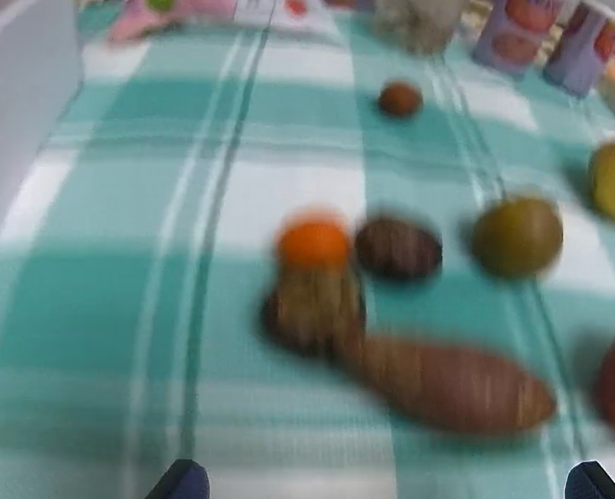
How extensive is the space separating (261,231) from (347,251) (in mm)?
49

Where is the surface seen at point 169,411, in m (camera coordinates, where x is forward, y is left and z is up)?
(0.156, 0.055, -0.059)

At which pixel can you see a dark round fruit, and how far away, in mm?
[312,310], 164 mm

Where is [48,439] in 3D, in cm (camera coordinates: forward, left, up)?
(14.1, 10.7, -6.7)

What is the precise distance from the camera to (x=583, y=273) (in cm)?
23.4

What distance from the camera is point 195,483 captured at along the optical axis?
10.0 centimetres

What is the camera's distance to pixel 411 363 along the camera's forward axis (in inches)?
5.76

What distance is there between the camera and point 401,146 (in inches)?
11.21

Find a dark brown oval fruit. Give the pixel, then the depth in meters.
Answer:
(398, 247), 0.194 meters

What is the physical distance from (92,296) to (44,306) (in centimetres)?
2.6

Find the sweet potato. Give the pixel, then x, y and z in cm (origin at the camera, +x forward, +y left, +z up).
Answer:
(453, 382), at (14.0, -5.0, -4.5)

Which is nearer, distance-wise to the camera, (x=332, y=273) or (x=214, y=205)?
(x=332, y=273)

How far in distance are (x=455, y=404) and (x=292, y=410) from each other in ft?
0.206

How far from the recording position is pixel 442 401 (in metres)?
0.139

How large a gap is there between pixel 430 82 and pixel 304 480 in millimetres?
337

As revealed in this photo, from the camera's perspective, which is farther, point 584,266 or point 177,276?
point 584,266

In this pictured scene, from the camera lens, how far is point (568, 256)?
0.793 ft

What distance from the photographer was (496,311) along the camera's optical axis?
205 mm

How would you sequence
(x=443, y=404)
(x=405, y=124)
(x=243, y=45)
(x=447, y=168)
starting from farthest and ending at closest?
(x=243, y=45), (x=405, y=124), (x=447, y=168), (x=443, y=404)

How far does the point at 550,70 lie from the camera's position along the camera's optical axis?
439mm
